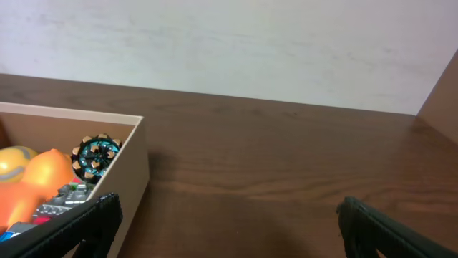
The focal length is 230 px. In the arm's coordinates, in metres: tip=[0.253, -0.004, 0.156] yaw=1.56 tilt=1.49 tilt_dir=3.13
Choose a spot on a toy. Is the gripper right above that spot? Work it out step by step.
Toy: at (94, 154)
Going straight down, the gripper lands: below the image
Error right in the image ≈ -0.125 m
Error up in the image ≈ 0.115 m
Image right, in the arm's axes = (cos(yaw), sin(yaw)) = (cos(1.56), sin(1.56)) = (0.011, 1.000)
Image up, in the arm's axes = (-sin(yaw), cos(yaw)) = (-1.000, 0.011)
Move = error right · image right + error up · image up = -0.125 · (0.011, 1.000) + 0.115 · (-1.000, 0.011) = (-0.116, -0.124) m
Target = tip + move = (0.253, -0.004) + (-0.116, -0.124) = (0.137, -0.128) m
Length of the move = √((-0.116)² + (-0.124)²) = 0.170 m
Lined up (within 0.02 m)? 0.170 ≥ 0.02, so no
